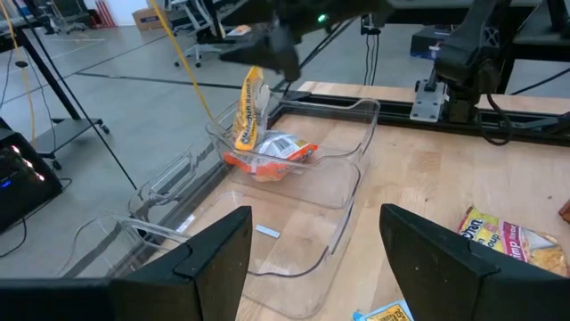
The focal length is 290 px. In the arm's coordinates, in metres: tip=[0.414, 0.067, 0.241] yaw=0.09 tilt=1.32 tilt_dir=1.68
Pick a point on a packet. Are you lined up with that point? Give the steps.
Packet: pixel (531, 246)
Going straight down, the gripper lands: below the picture
Offset right in the picture ≈ 0.232 m
Offset up in the picture ≈ 0.123 m
Picture right, in the arm's axes = (cos(yaw), sin(yaw)) = (cos(0.09), sin(0.09)) = (0.996, 0.090)
Picture up, in the arm's axes = (-sin(yaw), cos(yaw)) = (-0.090, 0.996)
Move = offset right × picture right + offset up × picture up = 0.232 × (0.996, 0.090) + 0.123 × (-0.090, 0.996) = (0.220, 0.143) m
Goal = tip + move = (0.414, 0.067) + (0.220, 0.143) = (0.634, 0.210) m
Distance to move = √(0.220² + 0.143²) = 0.262 m
Lined up (within 0.02 m)? 0.262 ≥ 0.02, so no
